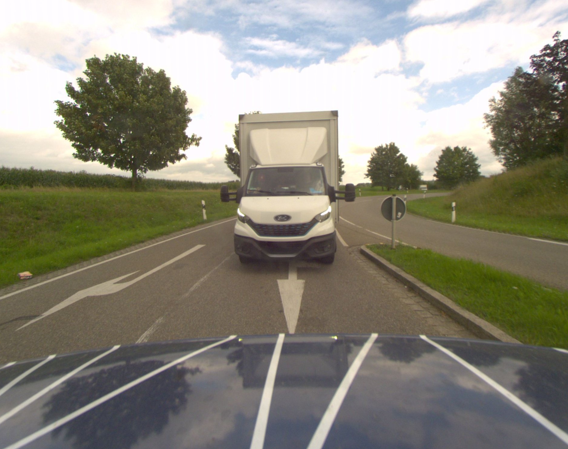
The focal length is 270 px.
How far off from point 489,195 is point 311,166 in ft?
60.2

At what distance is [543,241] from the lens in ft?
32.4

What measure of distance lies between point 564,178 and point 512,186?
2.19 meters

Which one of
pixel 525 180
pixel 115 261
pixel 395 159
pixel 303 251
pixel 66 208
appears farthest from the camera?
pixel 395 159

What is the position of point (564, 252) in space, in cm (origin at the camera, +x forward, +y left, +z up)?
(797, -798, -77)

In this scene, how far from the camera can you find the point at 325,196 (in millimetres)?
6174

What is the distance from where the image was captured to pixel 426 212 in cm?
1990

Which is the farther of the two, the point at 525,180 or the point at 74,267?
the point at 525,180

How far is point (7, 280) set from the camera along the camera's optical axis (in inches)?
213

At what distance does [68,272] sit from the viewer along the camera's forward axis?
6014 millimetres

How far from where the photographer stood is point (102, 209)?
443 inches

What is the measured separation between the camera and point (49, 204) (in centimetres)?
970

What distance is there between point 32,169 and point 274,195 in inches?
1219

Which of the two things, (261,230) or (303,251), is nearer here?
(261,230)

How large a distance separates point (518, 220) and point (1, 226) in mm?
21247

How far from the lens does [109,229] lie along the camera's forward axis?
10.3 m

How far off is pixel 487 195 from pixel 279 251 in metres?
20.0

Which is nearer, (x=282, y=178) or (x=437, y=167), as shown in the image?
(x=282, y=178)

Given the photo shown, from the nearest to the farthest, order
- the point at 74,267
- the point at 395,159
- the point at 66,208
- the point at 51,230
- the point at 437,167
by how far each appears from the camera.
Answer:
1. the point at 74,267
2. the point at 51,230
3. the point at 66,208
4. the point at 395,159
5. the point at 437,167

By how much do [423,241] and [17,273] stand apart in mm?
10670

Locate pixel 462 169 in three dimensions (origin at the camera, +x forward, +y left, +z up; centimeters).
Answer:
(6338, -4189, 1298)

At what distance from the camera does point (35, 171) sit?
83.7 ft

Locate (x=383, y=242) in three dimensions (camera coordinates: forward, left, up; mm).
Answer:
(8775, -3151, -538)
